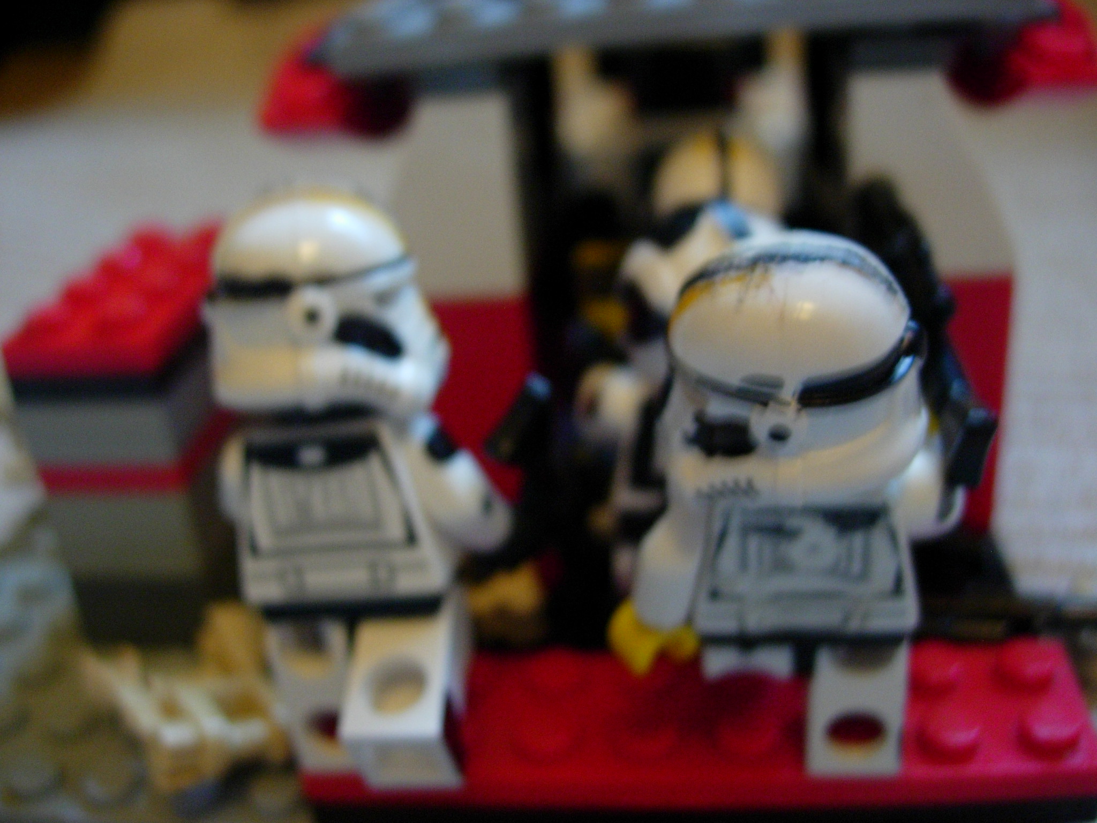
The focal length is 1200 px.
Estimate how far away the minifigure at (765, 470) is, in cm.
8.6
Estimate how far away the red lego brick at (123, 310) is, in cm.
13.2
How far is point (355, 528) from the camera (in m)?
0.081
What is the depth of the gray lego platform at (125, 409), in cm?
13.6
